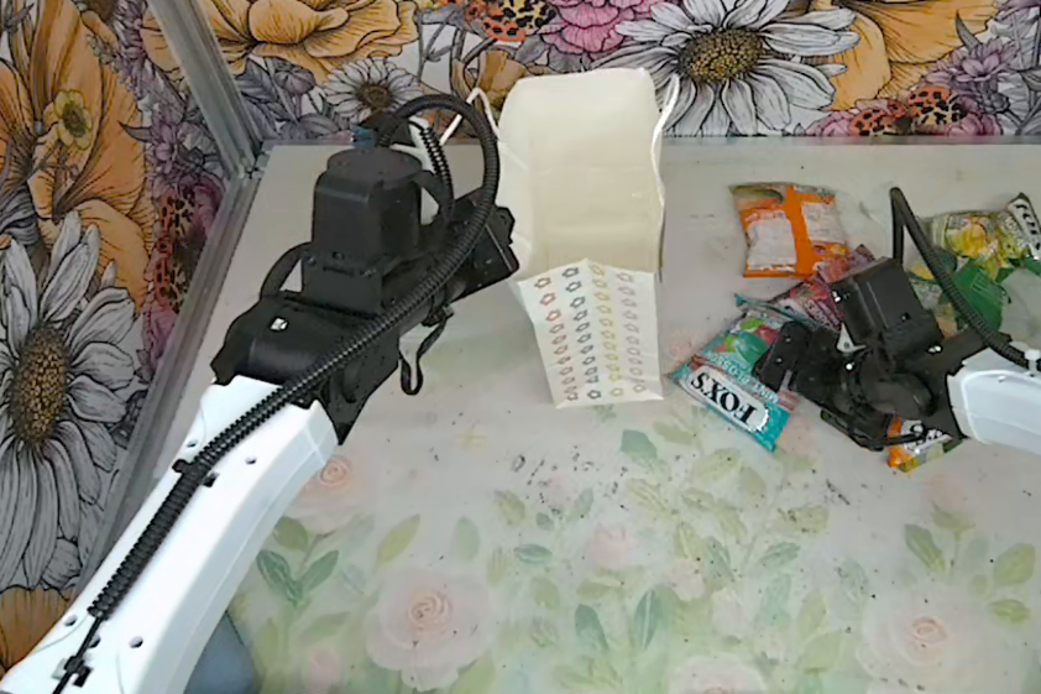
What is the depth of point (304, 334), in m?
0.528
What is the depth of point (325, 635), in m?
0.845
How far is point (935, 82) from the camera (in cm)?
121.1
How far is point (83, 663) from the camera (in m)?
0.410
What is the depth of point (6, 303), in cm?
82.0
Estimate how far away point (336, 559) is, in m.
0.889
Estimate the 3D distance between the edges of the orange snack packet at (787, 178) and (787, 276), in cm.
13.1
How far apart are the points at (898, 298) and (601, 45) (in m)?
0.558
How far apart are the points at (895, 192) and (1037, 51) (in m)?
0.518
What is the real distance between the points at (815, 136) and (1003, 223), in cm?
30.3
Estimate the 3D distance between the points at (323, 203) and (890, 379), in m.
0.435
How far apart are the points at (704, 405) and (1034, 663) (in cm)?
38.0
